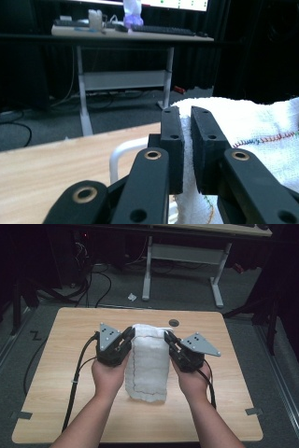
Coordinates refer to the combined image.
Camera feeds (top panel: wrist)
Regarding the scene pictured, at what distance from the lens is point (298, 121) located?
11.7cm

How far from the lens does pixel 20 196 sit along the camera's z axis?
0.349 meters

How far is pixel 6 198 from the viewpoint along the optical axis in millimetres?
345

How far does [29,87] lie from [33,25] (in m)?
0.457

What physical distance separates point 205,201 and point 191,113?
0.043 m

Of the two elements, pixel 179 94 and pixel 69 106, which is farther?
pixel 179 94

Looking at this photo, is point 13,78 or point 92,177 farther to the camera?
point 13,78

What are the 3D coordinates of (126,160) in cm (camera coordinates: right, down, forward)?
(-4.7, 10.4, 43.4)

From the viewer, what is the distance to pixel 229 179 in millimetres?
63

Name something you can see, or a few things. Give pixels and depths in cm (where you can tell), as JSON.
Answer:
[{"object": "white rounded rack bar", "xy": [114, 161]}, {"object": "towel", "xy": [266, 154], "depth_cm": 10.9}]

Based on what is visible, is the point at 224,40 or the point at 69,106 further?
the point at 69,106

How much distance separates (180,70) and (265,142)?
2.310m

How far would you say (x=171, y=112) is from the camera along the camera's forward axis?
0.102 meters

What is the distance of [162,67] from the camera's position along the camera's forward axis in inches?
87.09

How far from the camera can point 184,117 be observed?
105 mm

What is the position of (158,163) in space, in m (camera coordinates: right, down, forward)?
(0.003, 0.017, 0.066)

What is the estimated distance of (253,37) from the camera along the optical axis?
1.259 m

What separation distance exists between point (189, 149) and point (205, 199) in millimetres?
23
